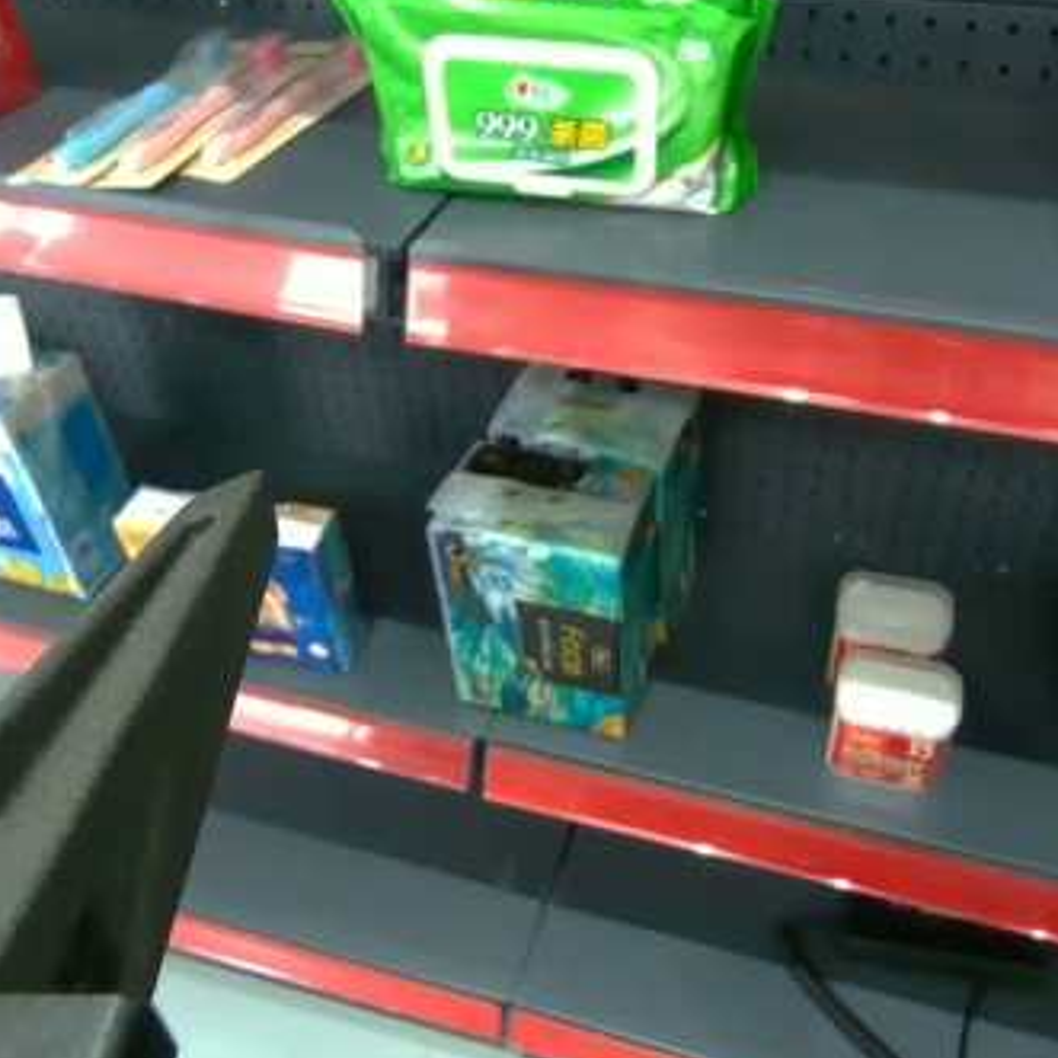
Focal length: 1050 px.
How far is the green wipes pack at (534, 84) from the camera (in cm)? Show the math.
Physical size ≈ 18.5 cm
Endpoints: (372, 78), (745, 93)
Apparent size = √((745 - 372)² + (93 - 78)²) = 373 px
Distance = focal length · physical size / apparent size = 1050 · 18.5 / 373 = 52.1 cm
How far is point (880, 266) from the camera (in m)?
0.493
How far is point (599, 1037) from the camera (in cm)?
95.3
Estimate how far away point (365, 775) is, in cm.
115.1
